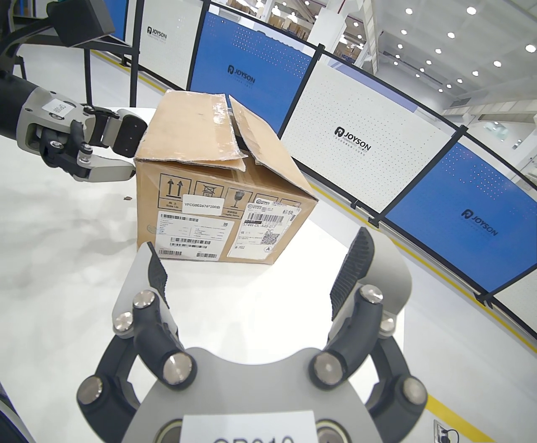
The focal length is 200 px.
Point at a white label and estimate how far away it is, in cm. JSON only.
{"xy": [183, 235], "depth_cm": 29.8}
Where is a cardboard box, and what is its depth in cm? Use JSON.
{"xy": [213, 200], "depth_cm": 26.3}
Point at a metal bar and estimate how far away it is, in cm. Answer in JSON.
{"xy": [319, 50], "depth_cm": 187.9}
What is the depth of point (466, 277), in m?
2.053
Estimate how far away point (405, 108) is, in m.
1.797
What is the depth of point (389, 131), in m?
1.933
